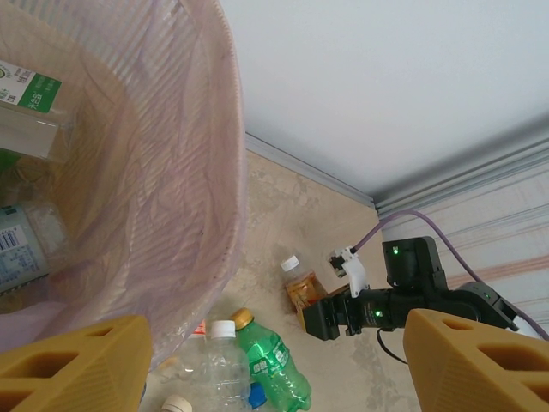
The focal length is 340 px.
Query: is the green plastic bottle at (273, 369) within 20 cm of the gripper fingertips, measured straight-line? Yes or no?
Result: no
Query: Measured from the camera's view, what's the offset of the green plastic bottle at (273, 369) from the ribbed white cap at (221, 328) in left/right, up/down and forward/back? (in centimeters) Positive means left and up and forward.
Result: -6.4, -6.0, 1.5
